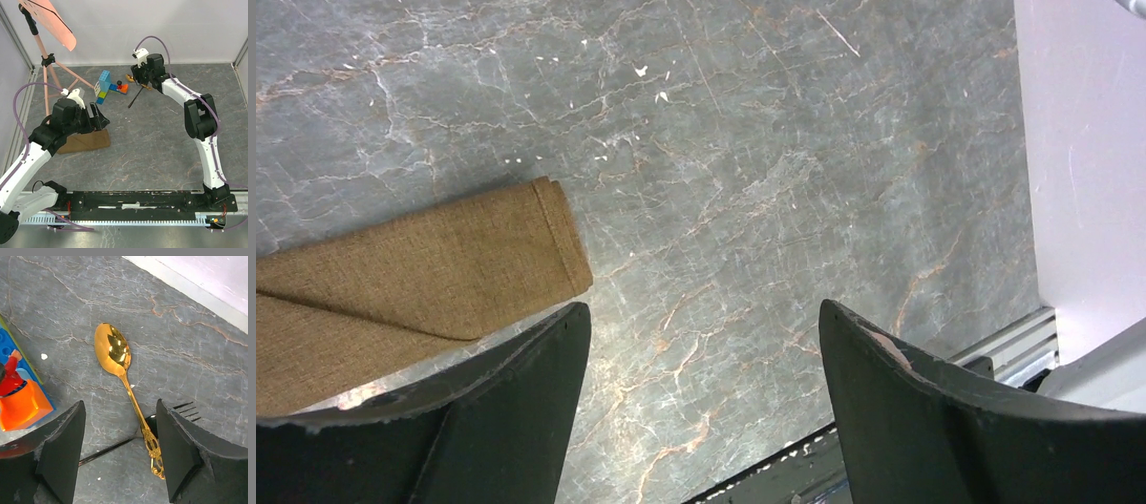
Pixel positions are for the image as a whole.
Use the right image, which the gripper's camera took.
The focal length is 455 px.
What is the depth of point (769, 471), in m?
0.42
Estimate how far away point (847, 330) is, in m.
0.12
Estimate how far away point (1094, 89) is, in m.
0.61
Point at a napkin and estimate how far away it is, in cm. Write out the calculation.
Position in the image: (414, 273)
Edges: (384, 222), (429, 358)
Size in the image = √((429 - 384)² + (358 - 222)²) = 143 px
Actual size ≈ 8.1 cm
Depth = focal length · actual size / size in the image = 455 · 8.1 / 143 = 25.8 cm
